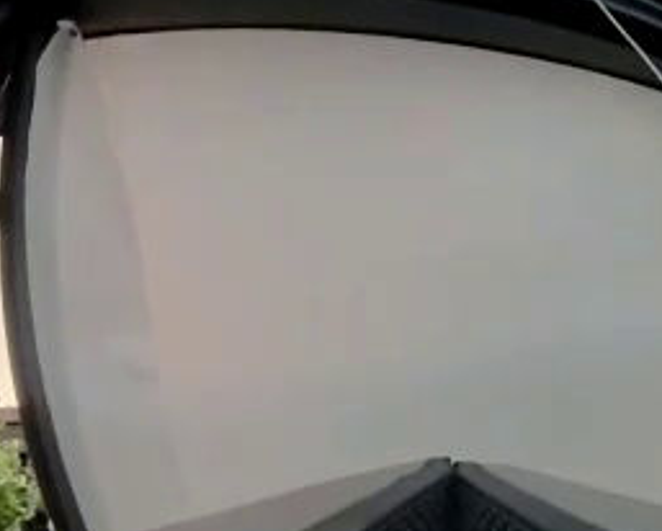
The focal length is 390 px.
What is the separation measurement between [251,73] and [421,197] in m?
0.170

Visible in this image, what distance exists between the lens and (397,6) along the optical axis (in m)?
0.287

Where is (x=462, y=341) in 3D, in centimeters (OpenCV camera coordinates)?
(10.6, 6.4, 30.4)

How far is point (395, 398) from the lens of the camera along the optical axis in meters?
0.296

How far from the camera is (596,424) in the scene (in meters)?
0.311

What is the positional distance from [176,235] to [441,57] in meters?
0.272

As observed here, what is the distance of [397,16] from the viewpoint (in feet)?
0.980

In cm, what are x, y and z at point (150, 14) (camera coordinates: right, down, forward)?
(-15.0, -19.1, 27.8)

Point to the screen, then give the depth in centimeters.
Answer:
(397, 266), 30.4 centimeters

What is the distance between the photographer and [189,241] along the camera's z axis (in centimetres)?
28.8

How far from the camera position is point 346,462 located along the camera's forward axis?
288 millimetres

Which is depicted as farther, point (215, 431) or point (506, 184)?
point (506, 184)

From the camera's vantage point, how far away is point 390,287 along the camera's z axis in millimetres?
302

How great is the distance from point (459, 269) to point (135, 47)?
12.73 inches

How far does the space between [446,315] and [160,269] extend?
220 millimetres

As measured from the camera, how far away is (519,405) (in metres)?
0.305
